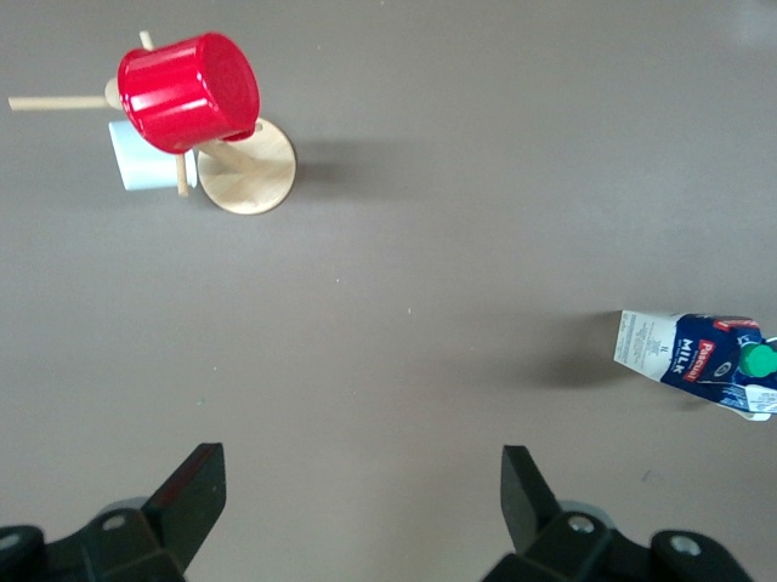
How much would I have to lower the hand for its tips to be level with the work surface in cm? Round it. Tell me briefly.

The tool tip's height over the work surface is 47 centimetres.

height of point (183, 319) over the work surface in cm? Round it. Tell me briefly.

Point (183, 319) is 0 centimetres above the work surface.

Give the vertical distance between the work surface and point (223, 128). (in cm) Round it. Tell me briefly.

Point (223, 128) is 28 centimetres above the work surface.

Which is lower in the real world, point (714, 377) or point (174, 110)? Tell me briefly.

Of point (714, 377) and point (174, 110), point (714, 377) is lower.

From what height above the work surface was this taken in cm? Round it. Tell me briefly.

The lens's height over the work surface is 62 centimetres.

